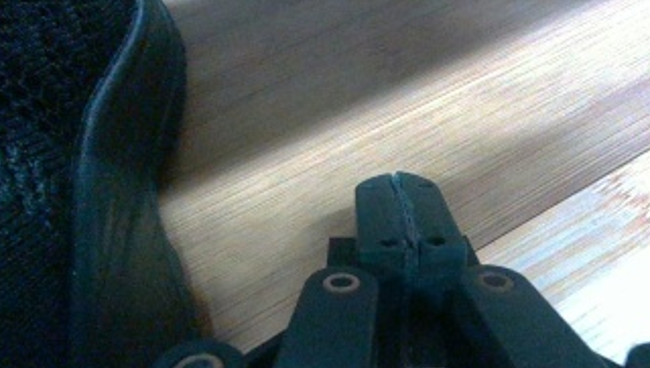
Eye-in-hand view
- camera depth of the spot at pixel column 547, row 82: 13.6 centimeters.
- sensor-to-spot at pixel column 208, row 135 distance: 14.5 centimeters.
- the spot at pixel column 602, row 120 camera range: 12.5 centimeters.
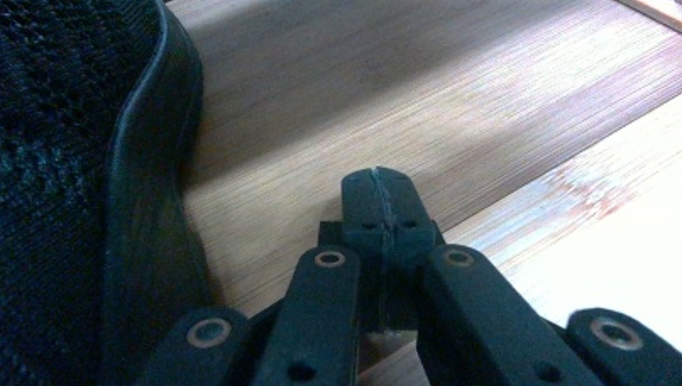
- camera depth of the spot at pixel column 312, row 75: 15.5 centimeters.
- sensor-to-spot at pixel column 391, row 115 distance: 13.8 centimeters.
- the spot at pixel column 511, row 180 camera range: 11.8 centimeters.
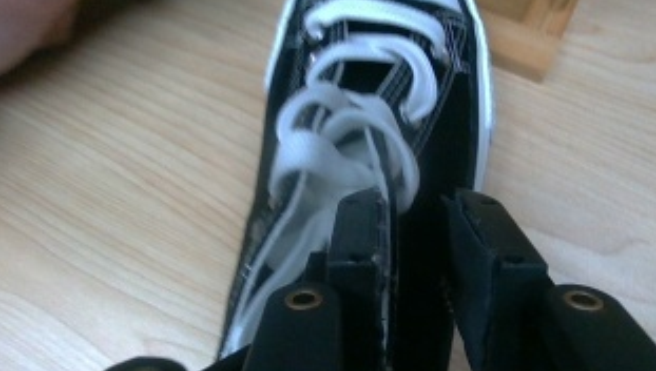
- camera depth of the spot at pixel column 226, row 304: 18.1 centimeters.
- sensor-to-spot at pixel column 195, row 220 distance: 19.8 centimeters.
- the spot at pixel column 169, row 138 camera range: 21.6 centimeters.
